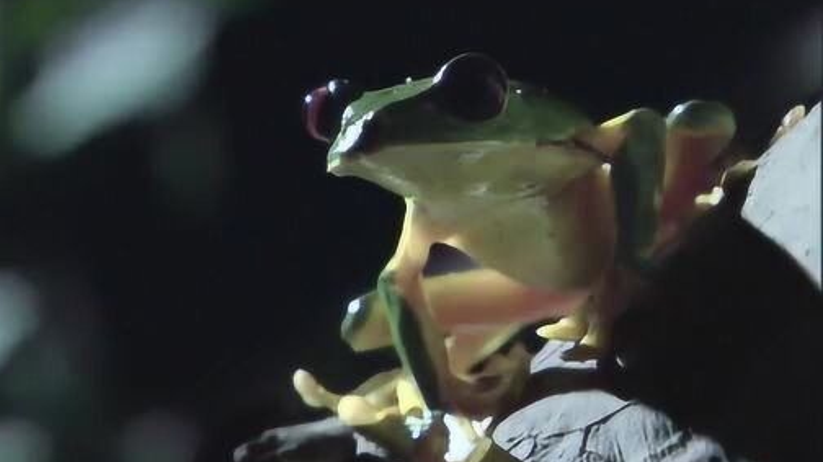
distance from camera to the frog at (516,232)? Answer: 24.5 cm
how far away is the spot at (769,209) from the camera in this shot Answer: 22.0 cm
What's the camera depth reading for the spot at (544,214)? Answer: 24.4 cm
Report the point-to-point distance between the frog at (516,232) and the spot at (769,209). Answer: 3.5 cm
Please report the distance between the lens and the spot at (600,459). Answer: 22.9 cm
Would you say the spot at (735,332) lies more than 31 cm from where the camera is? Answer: Nope
